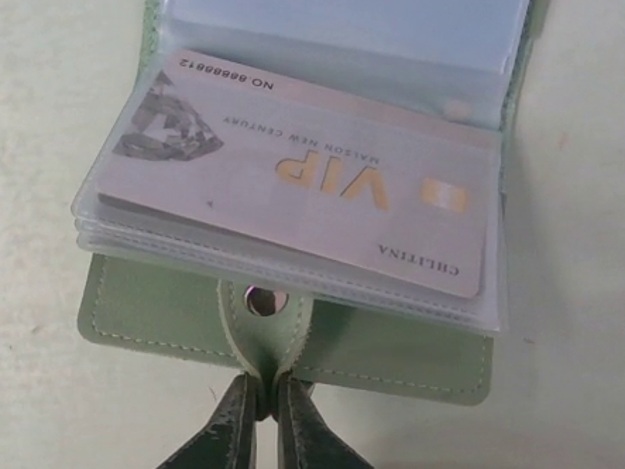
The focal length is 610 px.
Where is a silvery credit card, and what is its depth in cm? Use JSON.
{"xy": [270, 157], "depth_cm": 14.1}
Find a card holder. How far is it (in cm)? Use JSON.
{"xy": [378, 351], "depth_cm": 15.1}
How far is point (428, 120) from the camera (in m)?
0.151
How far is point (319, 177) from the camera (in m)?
0.140
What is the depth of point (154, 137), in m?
0.139
